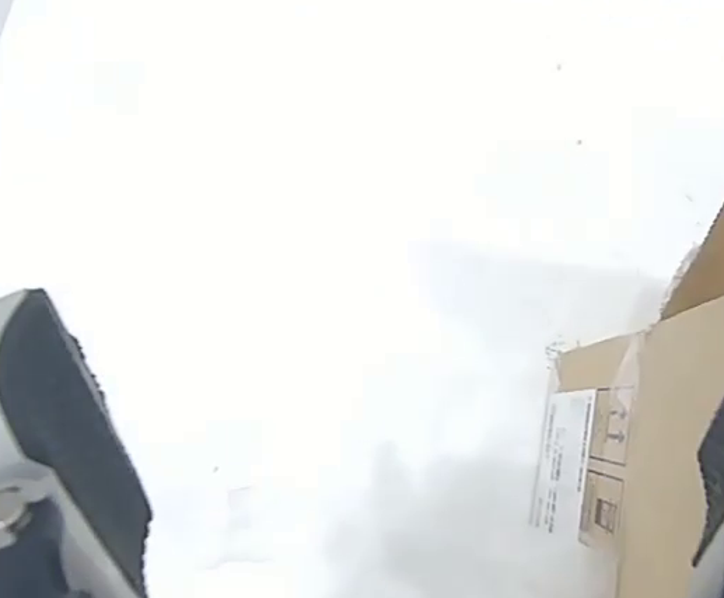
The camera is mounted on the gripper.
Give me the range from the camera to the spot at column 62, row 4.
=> It's about 45.3 cm away.
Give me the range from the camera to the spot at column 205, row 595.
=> It's about 40.0 cm away.
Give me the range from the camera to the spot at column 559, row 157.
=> It's about 43.3 cm away.
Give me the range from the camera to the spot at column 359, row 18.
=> It's about 44.9 cm away.
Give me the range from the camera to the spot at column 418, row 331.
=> It's about 42.0 cm away.
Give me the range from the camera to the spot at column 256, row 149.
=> It's about 43.7 cm away.
